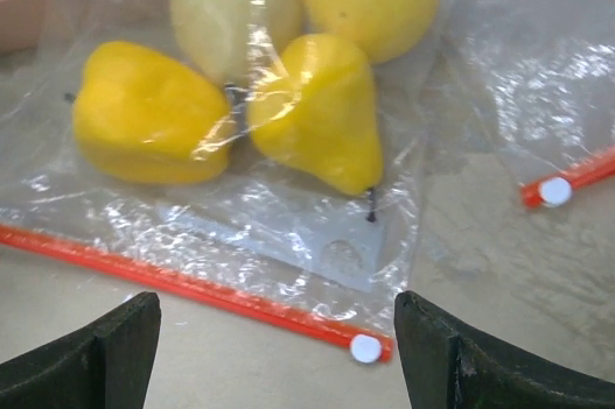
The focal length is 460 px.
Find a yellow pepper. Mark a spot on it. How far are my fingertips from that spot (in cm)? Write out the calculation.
Where the fingertips would meet: at (276, 302), depth ≈ 15.0 cm
Yellow pepper: at (151, 121), depth ≈ 24.2 cm
Forward = object depth - fingertip depth = 24.2 - 15.0 = 9.2 cm
Right of the fingertips ≈ -6.7 cm
Down from the fingertips ≈ -8.5 cm
Straight-line distance = sqrt(forward^2 + right^2 + down^2) = sqrt(9.2^2 + (-6.7)^2 + (-8.5)^2) = 14.2 cm
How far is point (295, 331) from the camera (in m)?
0.260
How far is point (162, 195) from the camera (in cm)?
29.0
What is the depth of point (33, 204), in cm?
30.1
